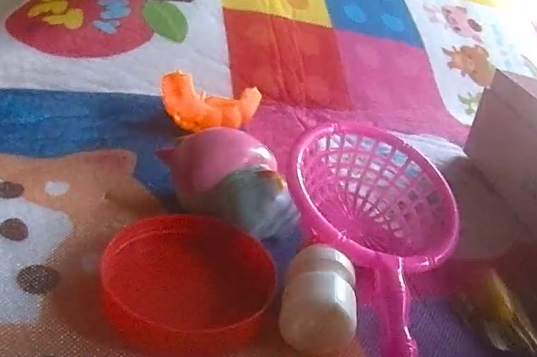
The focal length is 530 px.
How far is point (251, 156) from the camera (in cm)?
22.3
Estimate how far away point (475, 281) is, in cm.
22.6
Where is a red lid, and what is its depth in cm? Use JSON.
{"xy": [187, 282], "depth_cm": 19.6}
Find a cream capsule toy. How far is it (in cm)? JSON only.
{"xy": [316, 306], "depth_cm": 16.7}
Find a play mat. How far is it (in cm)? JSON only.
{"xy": [296, 6], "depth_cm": 40.8}
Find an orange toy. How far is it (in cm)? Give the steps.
Pixel: (208, 103)
Opposite edges: (162, 96), (252, 117)
Span in pixels = √((252 - 162)² + (117 - 96)²) = 92 px
Physical span ≈ 5.3 cm
Depth = focal length · physical span / span in pixels = 530 · 5.3 / 92 = 30.5 cm
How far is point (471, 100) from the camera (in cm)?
43.3
